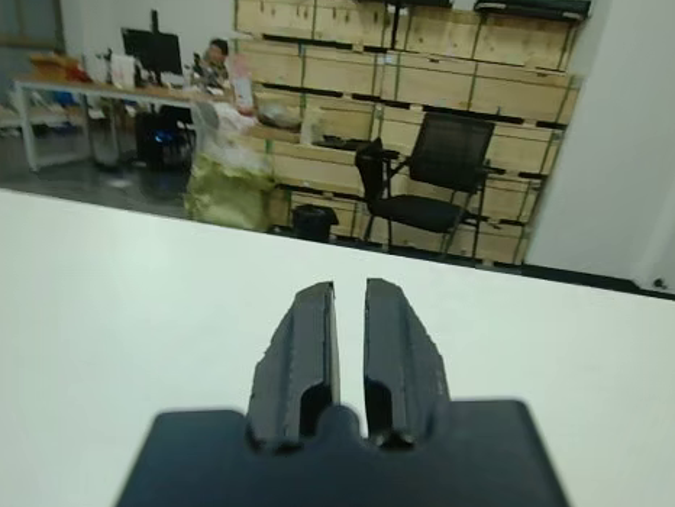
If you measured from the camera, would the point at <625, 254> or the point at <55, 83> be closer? the point at <625, 254>
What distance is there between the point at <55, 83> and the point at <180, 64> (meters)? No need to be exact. 1.0 m
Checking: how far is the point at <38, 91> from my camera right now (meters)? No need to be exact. 3.9 m
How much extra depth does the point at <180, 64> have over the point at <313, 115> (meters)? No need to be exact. 0.9 m
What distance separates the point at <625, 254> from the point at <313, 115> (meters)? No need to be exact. 2.0 m
